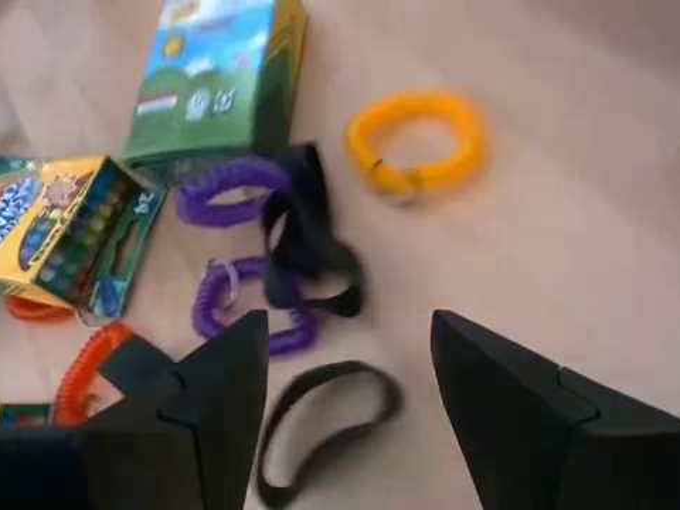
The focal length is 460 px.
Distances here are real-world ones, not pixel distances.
How far is the point at (456, 228) to the point at (646, 167)? I'd say 6.5 cm.
At what distance from the camera does the point at (37, 97) appear? Close to 30.0 cm.
Need depth of the point at (172, 378) from the camera. Close to 6.9 cm.
distance from camera to the point at (456, 228)? It's roughly 17.5 cm from the lens.
nearer the camera? the point at (98, 489) or the point at (102, 248) The point at (98, 489) is nearer the lens.
